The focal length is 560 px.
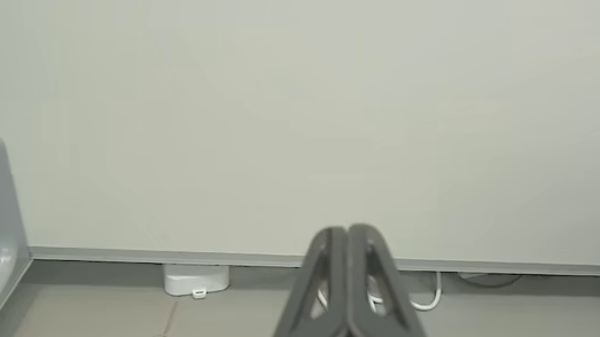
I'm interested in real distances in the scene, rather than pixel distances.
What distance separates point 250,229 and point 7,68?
0.345m

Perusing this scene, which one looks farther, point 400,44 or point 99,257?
point 99,257

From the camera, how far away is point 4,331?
0.760m

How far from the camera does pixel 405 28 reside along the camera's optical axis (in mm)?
651

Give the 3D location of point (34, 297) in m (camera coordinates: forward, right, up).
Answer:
(0.820, -0.370, -0.183)

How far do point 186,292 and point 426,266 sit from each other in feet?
1.163

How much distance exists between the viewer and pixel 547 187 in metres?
0.753

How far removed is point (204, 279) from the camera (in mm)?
834

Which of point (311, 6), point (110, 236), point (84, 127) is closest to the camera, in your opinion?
point (311, 6)

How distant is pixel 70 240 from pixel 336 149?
0.382 metres

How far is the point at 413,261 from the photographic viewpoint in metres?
0.804

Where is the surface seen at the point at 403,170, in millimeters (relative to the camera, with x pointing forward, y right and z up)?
(738, 139, -2)

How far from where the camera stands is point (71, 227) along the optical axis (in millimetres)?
780

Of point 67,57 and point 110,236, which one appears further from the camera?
point 110,236

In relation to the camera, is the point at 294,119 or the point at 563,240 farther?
the point at 563,240

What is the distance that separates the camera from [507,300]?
85.6cm

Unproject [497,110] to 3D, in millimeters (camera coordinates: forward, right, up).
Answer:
(698, 252, 75)

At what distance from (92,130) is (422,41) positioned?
41.1 centimetres

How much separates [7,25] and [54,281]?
14.93 inches

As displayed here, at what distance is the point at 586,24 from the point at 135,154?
1.879ft

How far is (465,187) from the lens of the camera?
753 millimetres

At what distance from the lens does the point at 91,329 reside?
0.768m

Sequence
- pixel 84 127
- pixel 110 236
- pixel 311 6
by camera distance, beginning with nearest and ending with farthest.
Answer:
pixel 311 6, pixel 84 127, pixel 110 236
